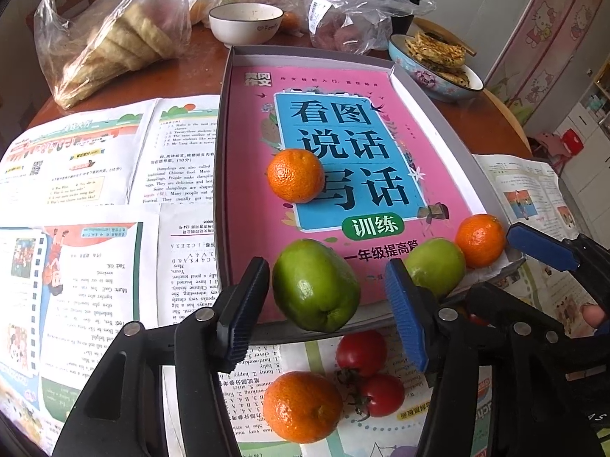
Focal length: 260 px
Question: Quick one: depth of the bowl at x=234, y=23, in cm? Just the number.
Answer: 27.7

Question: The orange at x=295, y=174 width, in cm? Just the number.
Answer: 3.9

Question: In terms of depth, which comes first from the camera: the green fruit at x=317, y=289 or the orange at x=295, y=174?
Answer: green fruit

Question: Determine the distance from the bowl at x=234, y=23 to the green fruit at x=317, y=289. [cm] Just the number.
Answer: 34.2

